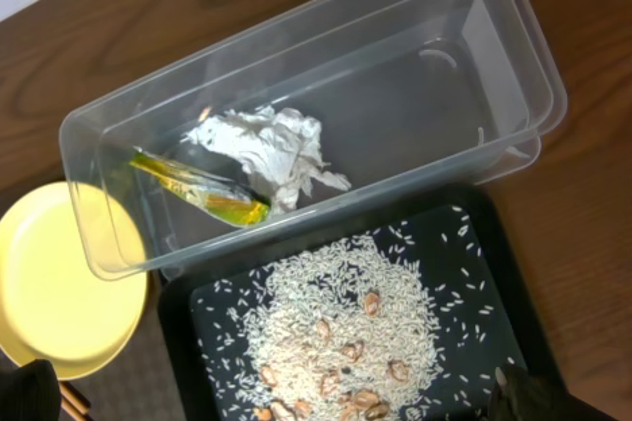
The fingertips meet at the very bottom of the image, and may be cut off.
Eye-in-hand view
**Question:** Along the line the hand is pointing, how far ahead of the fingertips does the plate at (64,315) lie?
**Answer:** about 28.5 cm

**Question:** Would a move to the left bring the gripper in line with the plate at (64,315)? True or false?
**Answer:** true

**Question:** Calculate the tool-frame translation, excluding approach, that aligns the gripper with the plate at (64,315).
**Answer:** left 20.3 cm and down 17.2 cm

